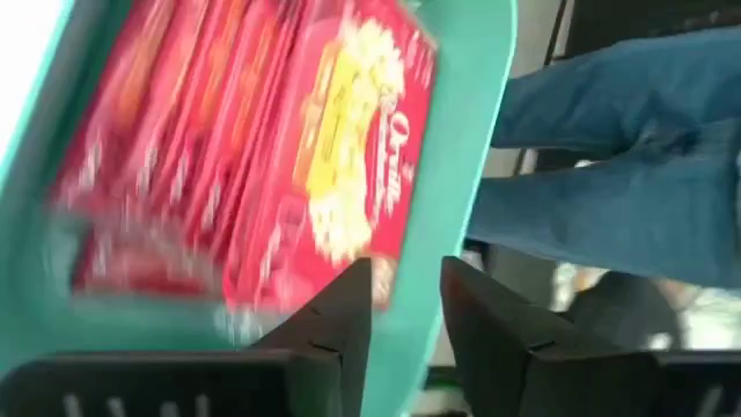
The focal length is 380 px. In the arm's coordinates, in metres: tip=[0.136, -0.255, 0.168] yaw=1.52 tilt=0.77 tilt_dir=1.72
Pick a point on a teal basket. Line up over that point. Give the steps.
Teal basket: at (50, 324)
Going straight down, the gripper lands at: (287, 233)
Offset right in the picture: about -0.080 m
Offset up in the picture: about -0.050 m
Picture right, in the arm's axes = (cos(yaw), sin(yaw)) = (cos(1.52), sin(1.52)) = (0.051, 0.999)
Picture up, in the arm's axes = (-sin(yaw), cos(yaw)) = (-0.999, 0.051)
Move = offset right * picture right + offset up * picture up = -0.080 * (0.051, 0.999) + (-0.050) * (-0.999, 0.051) = (0.046, -0.082) m
Target = tip + move = (0.136, -0.255) + (0.046, -0.082) = (0.182, -0.337) m
Distance to move = sqrt(0.046^2 + (-0.082)^2) = 0.094 m
Lined up to begin with (within 0.02 m)? 0.094 >= 0.02, so no
